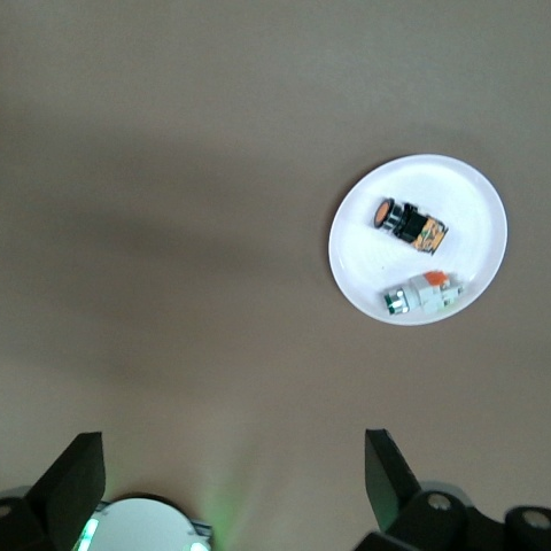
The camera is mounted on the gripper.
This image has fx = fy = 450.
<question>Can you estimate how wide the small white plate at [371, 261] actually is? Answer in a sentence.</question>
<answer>It's about 18.6 cm across.</answer>
